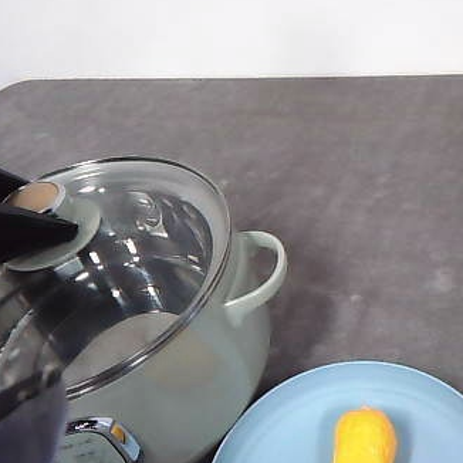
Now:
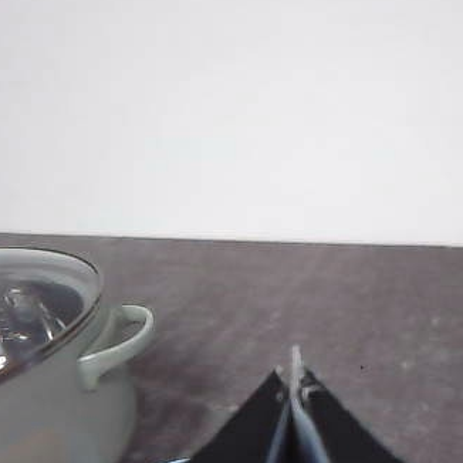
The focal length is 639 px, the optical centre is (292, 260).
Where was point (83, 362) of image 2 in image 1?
[229, 307]
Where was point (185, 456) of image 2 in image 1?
[321, 355]
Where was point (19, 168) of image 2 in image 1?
[88, 11]
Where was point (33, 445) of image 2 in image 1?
[197, 384]
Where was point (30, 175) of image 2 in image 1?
[101, 18]
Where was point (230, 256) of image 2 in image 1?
[324, 100]
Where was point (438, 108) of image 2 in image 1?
out of view
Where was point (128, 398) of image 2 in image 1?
[264, 311]
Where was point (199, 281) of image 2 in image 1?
[297, 137]
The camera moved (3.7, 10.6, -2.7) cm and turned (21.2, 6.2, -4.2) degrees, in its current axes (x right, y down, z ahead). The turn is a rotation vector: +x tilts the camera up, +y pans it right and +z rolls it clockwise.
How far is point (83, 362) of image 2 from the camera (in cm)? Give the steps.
In image 1: (229, 307)
Lens distortion: small
Without the rotation = (229, 307) rotated by (-21.2, -6.2, 4.2) degrees = (134, 558)
Parallax in y = 558 - 362 = 196 px
Pixels from centre = 558 - 260 = 298 px
Depth = (focal length · move down - pixels from centre · move ahead) / parallax = (639 · 10.6 - 298 · (-2.7)) / 196 = (6773.4 - (-804.6)) / 196 = 7578 / 196 = 38.7 cm
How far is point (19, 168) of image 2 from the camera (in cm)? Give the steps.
In image 1: (88, 11)
Lens distortion: small
Without the rotation = (88, 11) rotated by (-21.2, -6.2, 4.2) degrees = (37, 239)
Parallax in y = 239 - 168 = 71 px
Pixels from centre = 239 - 260 = -21 px
Depth = (focal length · move down - pixels from centre · move ahead) / parallax = (639 · 10.6 - (-21) · (-2.7)) / 71 = (6773.4 - 56.7) / 71 = 6716.7 / 71 = 94.6 cm
